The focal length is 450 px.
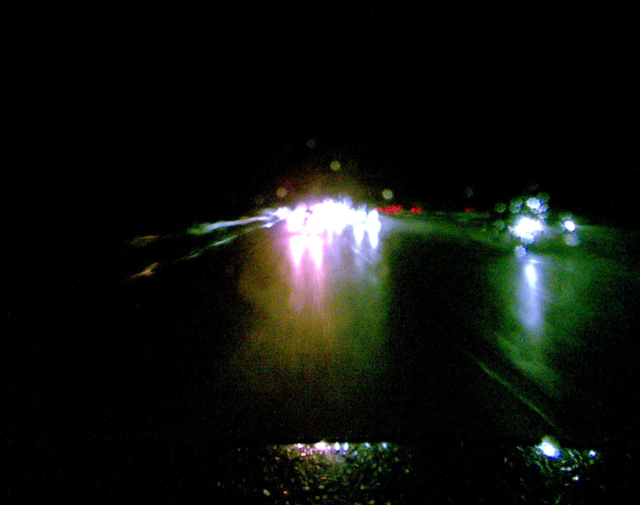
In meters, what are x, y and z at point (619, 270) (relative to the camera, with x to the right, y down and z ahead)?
(6.85, 0.39, 10.67)

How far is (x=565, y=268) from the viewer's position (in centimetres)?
1109

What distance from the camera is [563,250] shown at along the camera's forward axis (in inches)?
593

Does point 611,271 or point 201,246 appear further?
point 201,246

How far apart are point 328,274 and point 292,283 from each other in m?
1.42

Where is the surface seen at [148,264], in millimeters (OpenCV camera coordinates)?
(-5194, 352, 13717)

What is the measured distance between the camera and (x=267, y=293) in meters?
9.03

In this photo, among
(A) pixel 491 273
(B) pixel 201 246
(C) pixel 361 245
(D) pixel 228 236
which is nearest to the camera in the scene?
(A) pixel 491 273

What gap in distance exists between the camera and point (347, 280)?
10289 mm

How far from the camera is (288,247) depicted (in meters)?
18.8

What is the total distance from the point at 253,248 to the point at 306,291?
996cm

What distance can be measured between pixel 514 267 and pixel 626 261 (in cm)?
314

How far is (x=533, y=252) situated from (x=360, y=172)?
13061mm

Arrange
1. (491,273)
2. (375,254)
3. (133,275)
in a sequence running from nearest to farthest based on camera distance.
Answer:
(491,273) → (133,275) → (375,254)

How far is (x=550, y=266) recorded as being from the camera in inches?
453

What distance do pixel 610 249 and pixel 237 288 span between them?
12254mm

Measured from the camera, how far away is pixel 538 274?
10376mm

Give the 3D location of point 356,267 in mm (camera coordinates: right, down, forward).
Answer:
(981, 403, 12248)

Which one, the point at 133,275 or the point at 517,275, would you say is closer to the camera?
the point at 517,275

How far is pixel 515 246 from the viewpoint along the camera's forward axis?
1666 cm

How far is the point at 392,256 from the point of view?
14688 mm

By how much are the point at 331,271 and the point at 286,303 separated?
3.89 metres

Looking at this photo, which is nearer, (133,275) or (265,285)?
(265,285)
